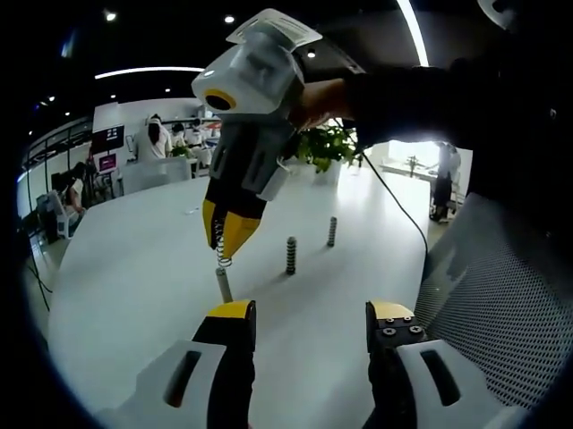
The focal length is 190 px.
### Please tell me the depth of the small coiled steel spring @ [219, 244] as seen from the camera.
From the lens, the small coiled steel spring @ [219, 244] is about 17.2 cm away.

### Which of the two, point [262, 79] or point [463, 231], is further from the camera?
Measured from the camera, the farther of point [262, 79] and point [463, 231] is point [463, 231].

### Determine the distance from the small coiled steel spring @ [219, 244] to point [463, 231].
The vector from the small coiled steel spring @ [219, 244] to point [463, 231] has a length of 35.1 cm.

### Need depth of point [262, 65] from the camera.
The estimated depth of point [262, 65] from the camera is 9.1 cm.

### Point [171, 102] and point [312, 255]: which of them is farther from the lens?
Checking point [171, 102] against point [312, 255], the farther from the camera turns out to be point [171, 102].

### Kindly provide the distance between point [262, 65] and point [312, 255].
A straight line from point [262, 65] to point [312, 255] would be 29.5 cm long.

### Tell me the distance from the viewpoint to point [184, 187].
In camera coordinates, point [184, 187] has a depth of 80.2 cm.

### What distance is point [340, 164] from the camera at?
The z-distance from the camera to point [340, 164] is 79.9 cm.

